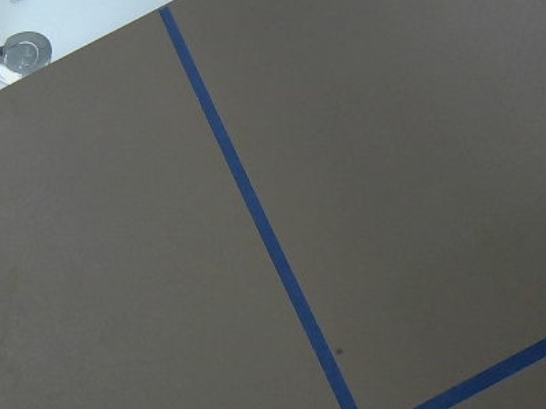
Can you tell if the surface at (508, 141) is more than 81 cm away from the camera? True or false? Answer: false
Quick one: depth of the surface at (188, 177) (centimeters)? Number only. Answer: 51
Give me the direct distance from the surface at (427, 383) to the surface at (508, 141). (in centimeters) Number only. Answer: 18
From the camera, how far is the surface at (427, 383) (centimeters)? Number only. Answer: 42
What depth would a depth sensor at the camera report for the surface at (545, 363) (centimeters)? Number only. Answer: 41
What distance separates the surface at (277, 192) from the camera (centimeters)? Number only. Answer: 49
